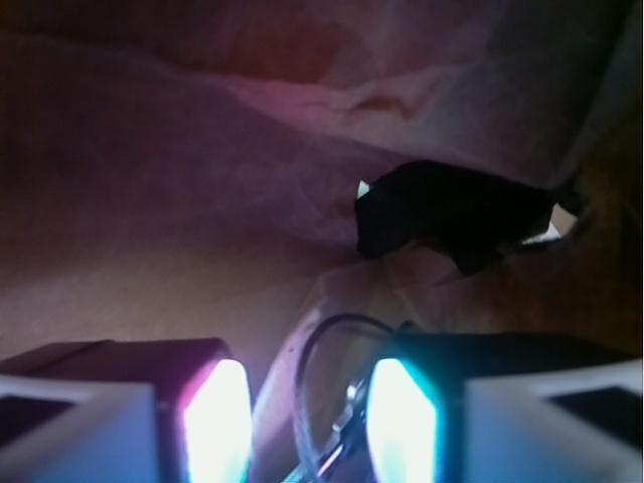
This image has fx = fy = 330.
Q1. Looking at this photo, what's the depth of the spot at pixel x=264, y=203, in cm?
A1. 8.3 cm.

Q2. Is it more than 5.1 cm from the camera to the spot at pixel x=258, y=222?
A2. Yep.

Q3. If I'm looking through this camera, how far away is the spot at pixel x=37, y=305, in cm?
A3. 6.1 cm.

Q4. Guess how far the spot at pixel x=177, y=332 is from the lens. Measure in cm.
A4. 7.0 cm.

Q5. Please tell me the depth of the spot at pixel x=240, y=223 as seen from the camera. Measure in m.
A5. 0.082 m.

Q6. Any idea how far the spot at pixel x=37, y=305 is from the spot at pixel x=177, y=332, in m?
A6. 0.027 m.

